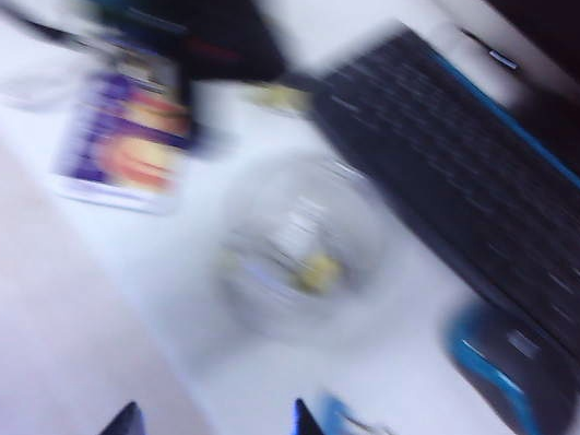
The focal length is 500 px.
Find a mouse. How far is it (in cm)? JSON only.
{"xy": [510, 363], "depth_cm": 29.8}
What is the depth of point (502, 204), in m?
0.376
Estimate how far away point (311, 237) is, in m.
0.351
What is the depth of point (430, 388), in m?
0.314
